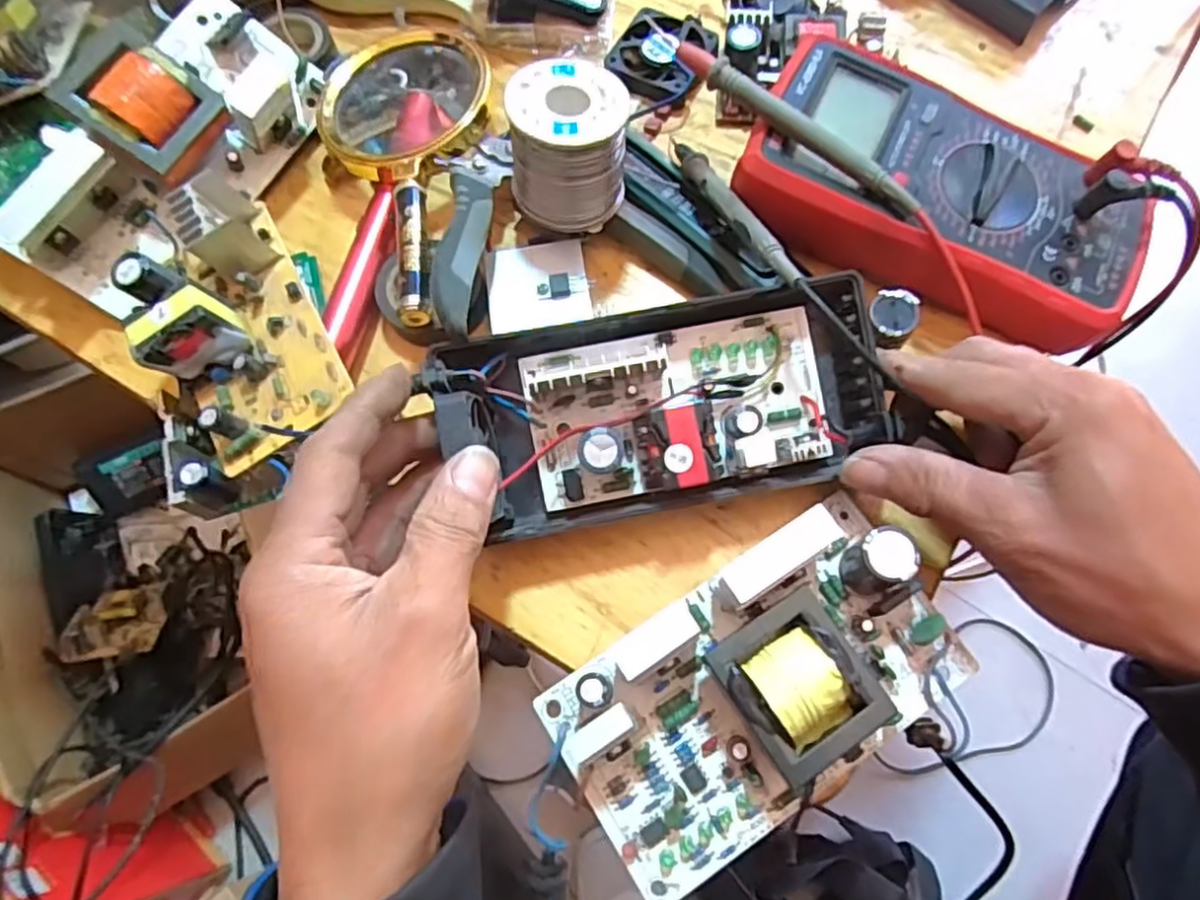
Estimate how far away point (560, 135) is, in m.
0.298
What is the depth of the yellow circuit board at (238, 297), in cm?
29.7
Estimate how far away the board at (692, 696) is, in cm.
26.4
